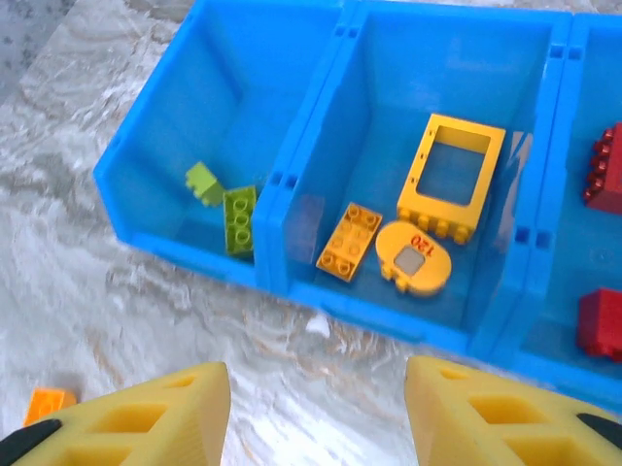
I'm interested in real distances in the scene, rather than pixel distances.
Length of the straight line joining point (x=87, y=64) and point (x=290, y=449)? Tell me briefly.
Straight-line distance, point (x=87, y=64) to point (x=290, y=449): 0.545 m.
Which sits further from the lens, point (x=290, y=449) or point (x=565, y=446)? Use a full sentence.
Looking at point (x=565, y=446) and point (x=290, y=449), the one further back is point (x=290, y=449).
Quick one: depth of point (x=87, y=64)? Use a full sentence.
From where the picture was taken, point (x=87, y=64) is about 0.517 m away.
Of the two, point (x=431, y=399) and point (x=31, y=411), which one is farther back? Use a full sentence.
Comparing point (x=431, y=399) with point (x=31, y=411), the object at greater depth is point (x=31, y=411).
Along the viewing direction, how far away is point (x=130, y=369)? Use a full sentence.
Point (x=130, y=369) sits 0.340 m from the camera.
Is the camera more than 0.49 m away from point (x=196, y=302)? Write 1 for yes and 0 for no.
0
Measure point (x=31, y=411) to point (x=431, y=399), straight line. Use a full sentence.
The real-world distance between point (x=31, y=411) and point (x=431, y=399) is approximately 0.379 m.
